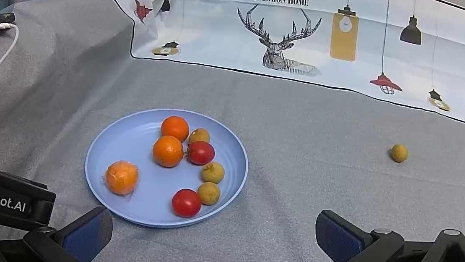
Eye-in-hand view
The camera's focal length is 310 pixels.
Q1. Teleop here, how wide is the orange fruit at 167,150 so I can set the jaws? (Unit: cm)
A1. 3.8 cm

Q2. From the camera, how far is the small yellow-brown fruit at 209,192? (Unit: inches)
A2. 13.5 in

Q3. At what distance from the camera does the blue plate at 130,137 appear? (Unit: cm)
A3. 41.9 cm

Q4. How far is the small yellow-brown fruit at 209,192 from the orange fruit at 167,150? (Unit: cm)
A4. 7.6 cm

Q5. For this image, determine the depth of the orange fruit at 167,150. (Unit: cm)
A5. 37.6 cm

